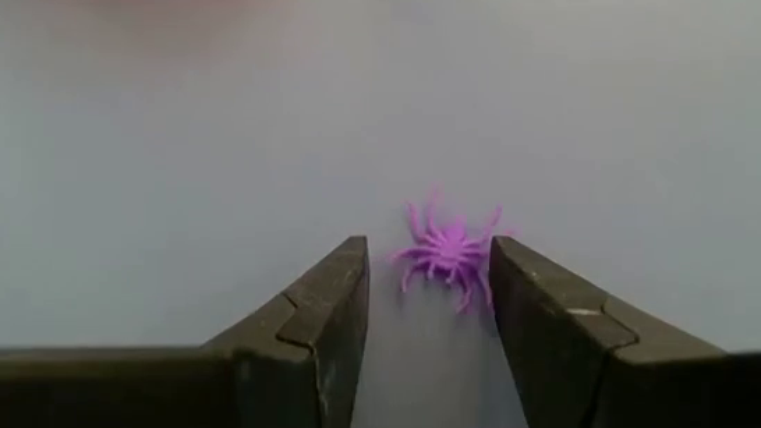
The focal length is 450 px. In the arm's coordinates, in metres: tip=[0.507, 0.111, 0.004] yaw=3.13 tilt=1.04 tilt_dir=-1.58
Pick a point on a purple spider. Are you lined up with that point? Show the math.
Purple spider: pixel (448, 255)
Spot straight below the gripper: (427, 266)
Error right in the picture: about 0.006 m
Error up in the picture: about 0.003 m
Picture right, in the arm's axes = (cos(yaw), sin(yaw)) = (cos(3.13), sin(3.13)) = (-1.000, 0.012)
Picture up, in the arm's axes = (-sin(yaw), cos(yaw)) = (-0.012, -1.000)
Move = error right * picture right + error up * picture up = 0.006 * (-1.000, 0.012) + 0.003 * (-0.012, -1.000) = (-0.006, -0.003) m
Target = tip + move = (0.507, 0.111) + (-0.006, -0.003) = (0.501, 0.108) m
Length of the move = sqrt((-0.006)^2 + (-0.003)^2) = 0.007 m
Lined up (within 0.02 m)? 0.007 < 0.02, so yes
